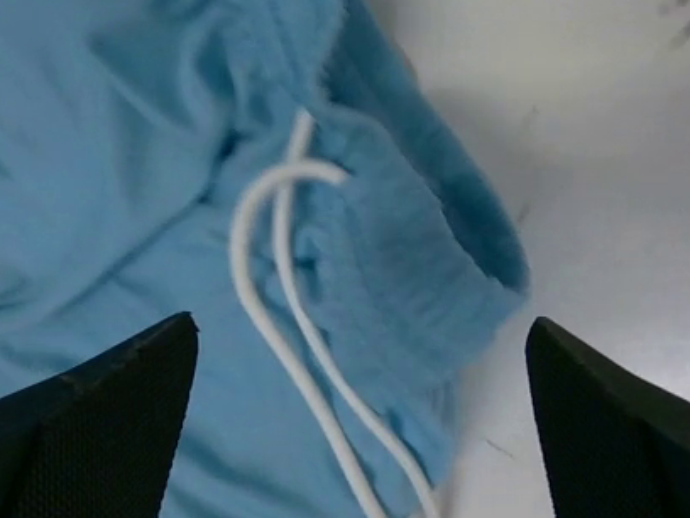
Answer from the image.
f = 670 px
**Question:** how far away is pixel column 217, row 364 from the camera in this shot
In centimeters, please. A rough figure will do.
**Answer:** 28 centimetres

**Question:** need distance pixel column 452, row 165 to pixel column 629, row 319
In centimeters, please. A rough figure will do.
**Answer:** 9 centimetres

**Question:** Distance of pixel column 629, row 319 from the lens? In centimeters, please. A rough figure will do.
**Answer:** 24 centimetres

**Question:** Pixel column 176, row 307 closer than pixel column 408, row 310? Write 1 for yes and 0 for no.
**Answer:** 0

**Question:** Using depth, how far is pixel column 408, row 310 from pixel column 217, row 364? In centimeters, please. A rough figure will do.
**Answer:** 11 centimetres

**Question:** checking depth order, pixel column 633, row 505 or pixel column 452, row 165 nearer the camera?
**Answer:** pixel column 633, row 505

